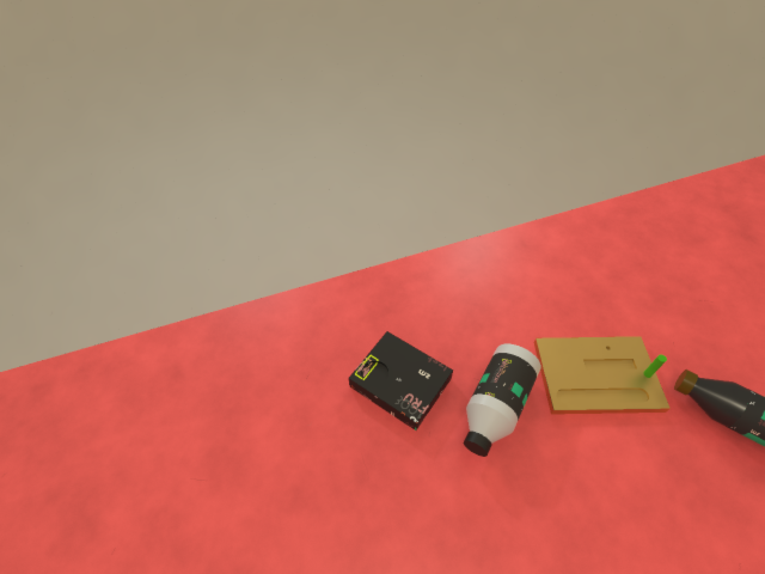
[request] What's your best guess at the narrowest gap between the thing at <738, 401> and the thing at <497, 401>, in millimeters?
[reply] 169
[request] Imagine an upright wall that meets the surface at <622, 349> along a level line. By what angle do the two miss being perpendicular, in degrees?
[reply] 0
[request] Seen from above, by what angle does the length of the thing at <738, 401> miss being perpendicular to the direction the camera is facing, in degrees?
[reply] 35
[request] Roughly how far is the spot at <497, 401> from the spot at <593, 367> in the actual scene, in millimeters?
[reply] 171
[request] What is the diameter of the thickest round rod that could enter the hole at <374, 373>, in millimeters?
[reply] 36
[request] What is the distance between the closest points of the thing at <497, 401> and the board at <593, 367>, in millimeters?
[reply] 15
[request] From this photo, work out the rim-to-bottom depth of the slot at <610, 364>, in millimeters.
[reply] 4
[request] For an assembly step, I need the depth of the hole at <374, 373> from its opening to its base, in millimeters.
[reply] 5
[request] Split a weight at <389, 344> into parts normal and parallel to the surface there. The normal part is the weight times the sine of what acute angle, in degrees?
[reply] 90
